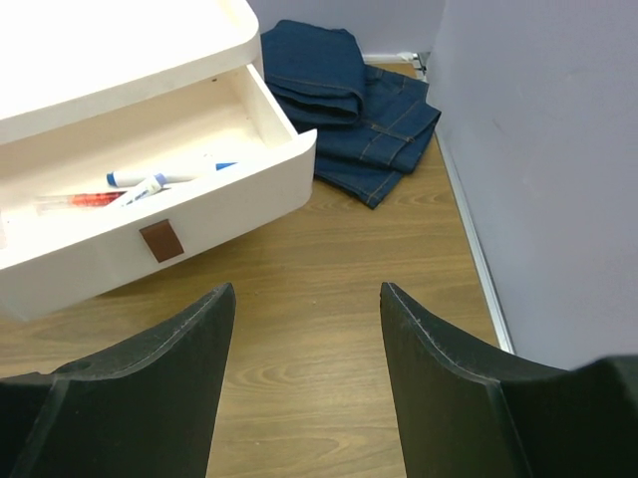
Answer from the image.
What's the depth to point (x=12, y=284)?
roughly 0.248 meters

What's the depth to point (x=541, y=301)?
roughly 0.457 meters

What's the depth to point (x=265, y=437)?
roughly 0.394 meters

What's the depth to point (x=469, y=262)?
roughly 0.503 meters

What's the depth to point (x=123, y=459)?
roughly 0.068 meters

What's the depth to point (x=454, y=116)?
roughly 0.639 meters

